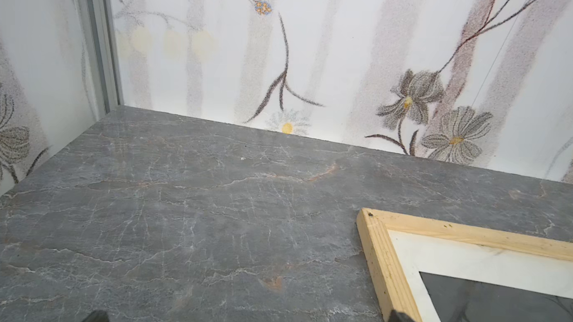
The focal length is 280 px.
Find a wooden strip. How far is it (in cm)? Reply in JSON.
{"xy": [393, 293], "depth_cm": 22.4}
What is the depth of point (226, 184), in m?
0.34
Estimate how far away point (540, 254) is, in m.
0.29
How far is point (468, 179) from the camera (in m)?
0.42
